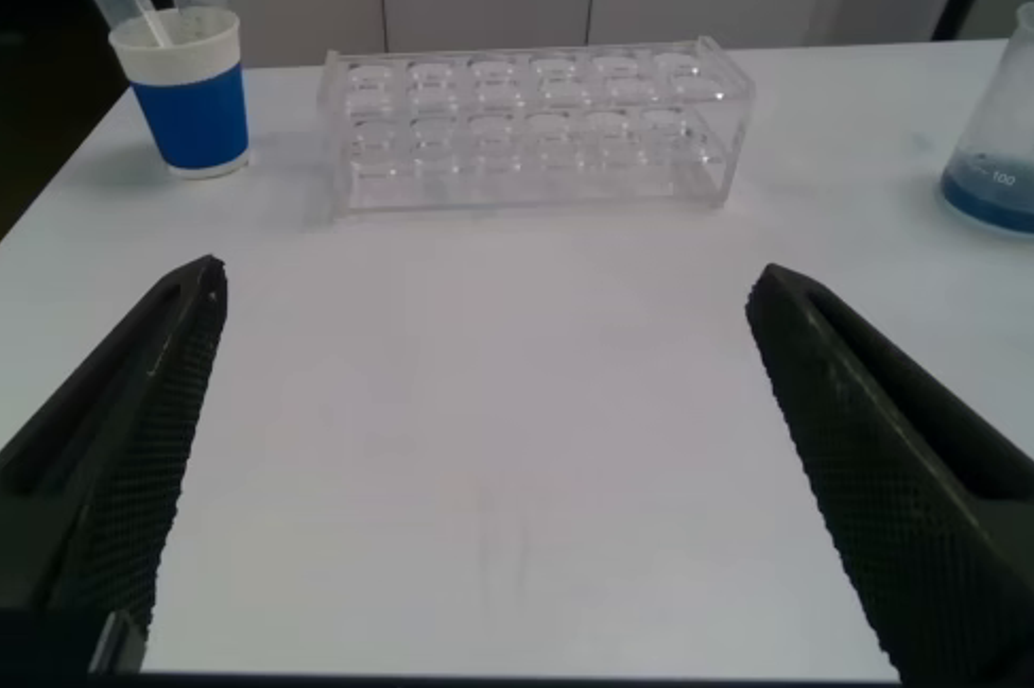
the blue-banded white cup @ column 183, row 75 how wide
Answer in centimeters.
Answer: 6.2 cm
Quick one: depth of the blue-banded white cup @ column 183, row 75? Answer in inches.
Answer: 16.0 in
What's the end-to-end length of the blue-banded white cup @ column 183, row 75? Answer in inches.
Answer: 4.1 in
